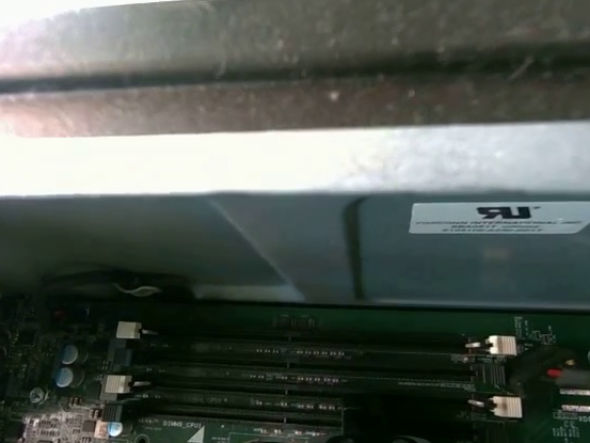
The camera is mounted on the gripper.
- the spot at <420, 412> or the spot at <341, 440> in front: spot at <341, 440>
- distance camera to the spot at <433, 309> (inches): 6.6
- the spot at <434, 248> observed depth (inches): 3.6
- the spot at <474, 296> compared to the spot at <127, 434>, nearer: spot at <474, 296>
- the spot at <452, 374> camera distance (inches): 6.2
